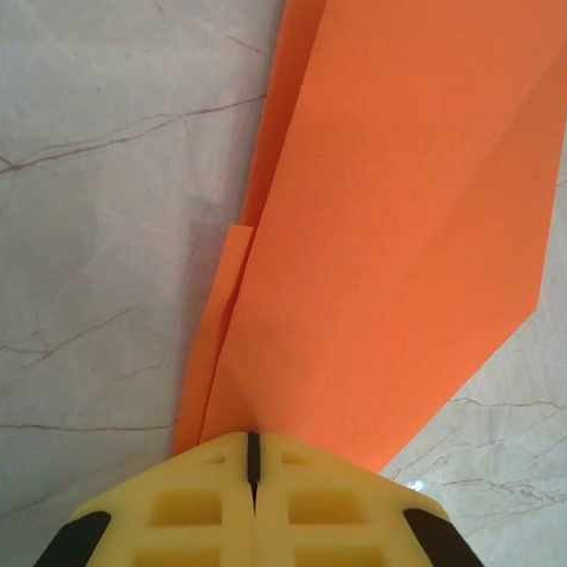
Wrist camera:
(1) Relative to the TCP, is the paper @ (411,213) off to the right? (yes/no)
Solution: Yes
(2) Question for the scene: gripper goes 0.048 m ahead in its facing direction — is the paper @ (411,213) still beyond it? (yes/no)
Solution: No
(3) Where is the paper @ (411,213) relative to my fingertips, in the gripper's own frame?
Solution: Right 0.035 m / up 0.042 m / forward 0.031 m
